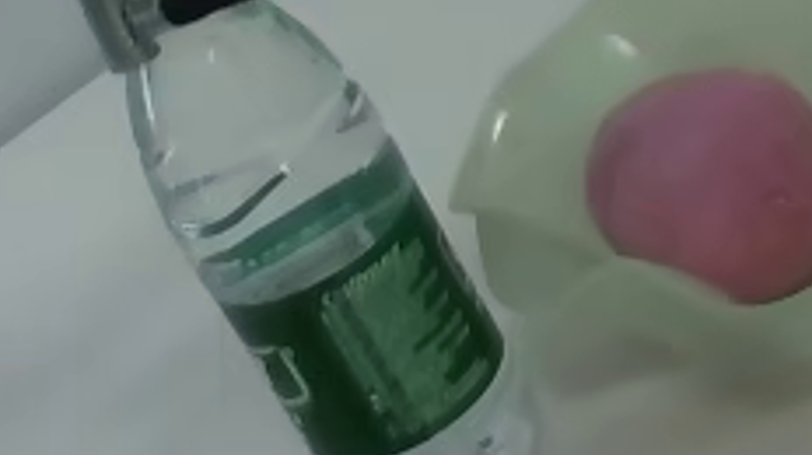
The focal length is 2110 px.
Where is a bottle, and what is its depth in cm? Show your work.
Location: (299, 211)
Edge pixels: (231, 323), (427, 206)
Size in pixels = sqrt((427 - 231)^2 + (323 - 206)^2) = 228 px
Real size ≈ 5.7 cm
Distance = focal length * real size / size in pixels = 2110 * 5.7 / 228 = 52.8 cm
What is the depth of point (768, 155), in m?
0.527
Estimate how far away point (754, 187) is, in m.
0.524
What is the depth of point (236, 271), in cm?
51.5
